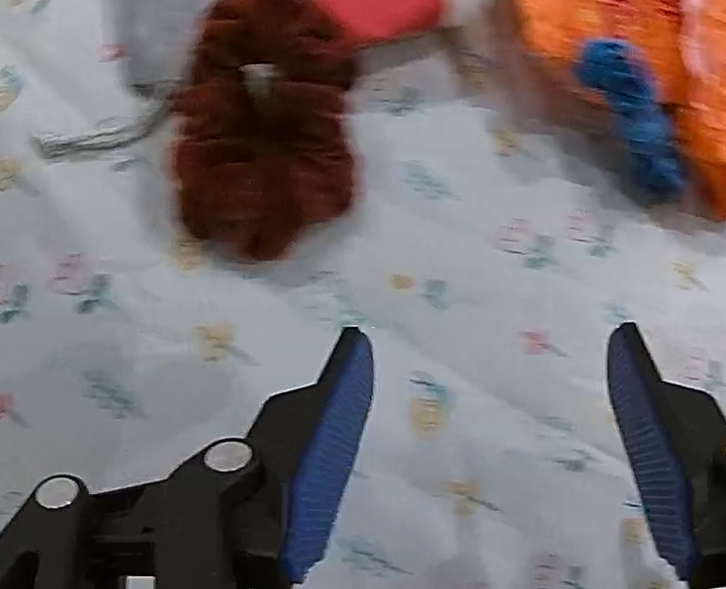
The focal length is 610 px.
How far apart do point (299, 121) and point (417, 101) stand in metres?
0.063

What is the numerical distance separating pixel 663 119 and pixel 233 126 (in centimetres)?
17.0

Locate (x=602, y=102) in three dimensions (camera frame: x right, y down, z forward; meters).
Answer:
(0.099, -0.079, 0.230)

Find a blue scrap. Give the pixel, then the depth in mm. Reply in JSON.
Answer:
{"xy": [633, 121], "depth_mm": 219}

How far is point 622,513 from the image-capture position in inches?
8.47

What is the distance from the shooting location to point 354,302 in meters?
0.213

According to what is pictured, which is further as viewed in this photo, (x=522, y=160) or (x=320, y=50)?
(x=522, y=160)

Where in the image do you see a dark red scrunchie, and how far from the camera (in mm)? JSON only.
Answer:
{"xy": [262, 140], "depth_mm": 195}

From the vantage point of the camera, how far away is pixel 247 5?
7.03 inches

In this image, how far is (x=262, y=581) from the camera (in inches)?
3.07

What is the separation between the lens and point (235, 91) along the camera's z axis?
191mm

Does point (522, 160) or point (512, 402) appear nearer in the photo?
point (512, 402)

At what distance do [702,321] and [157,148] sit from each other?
235 mm

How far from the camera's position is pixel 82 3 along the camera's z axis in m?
0.212

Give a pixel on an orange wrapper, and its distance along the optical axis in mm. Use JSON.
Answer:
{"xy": [643, 12], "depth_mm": 240}

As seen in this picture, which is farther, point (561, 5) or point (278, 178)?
point (561, 5)

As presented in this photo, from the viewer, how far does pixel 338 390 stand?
10.9cm

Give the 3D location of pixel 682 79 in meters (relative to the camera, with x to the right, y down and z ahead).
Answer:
(0.132, -0.088, 0.217)

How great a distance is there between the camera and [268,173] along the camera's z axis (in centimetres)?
19.3

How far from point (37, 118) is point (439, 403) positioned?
18.1 centimetres
